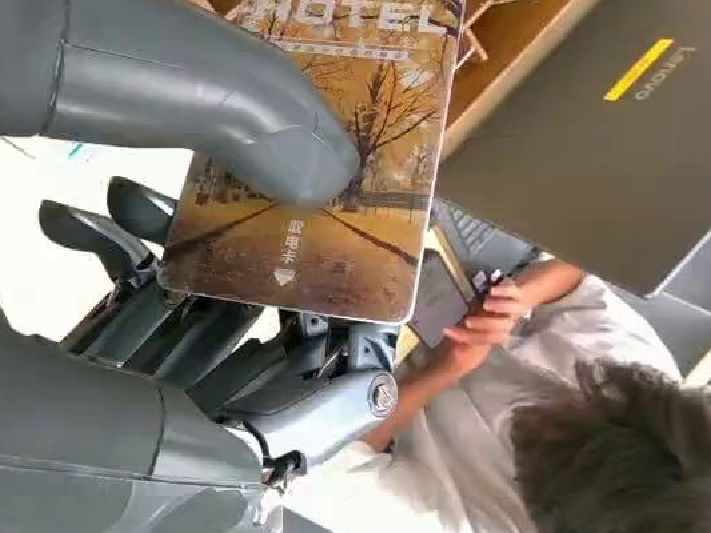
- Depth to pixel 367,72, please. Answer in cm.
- The depth of pixel 367,72 is 12.3 centimeters.
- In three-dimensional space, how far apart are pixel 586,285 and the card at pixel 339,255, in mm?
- Pixel 586,285 and the card at pixel 339,255 sit about 772 millimeters from each other.
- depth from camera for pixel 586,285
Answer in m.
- Along the camera's viewing axis, pixel 586,285 is 0.816 meters out.
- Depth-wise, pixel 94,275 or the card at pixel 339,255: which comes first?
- Looking at pixel 94,275 and the card at pixel 339,255, what sits nearer the lens is the card at pixel 339,255.
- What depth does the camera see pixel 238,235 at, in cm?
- The estimated depth of pixel 238,235 from the camera is 12.2 centimeters.
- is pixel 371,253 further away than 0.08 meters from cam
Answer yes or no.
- yes
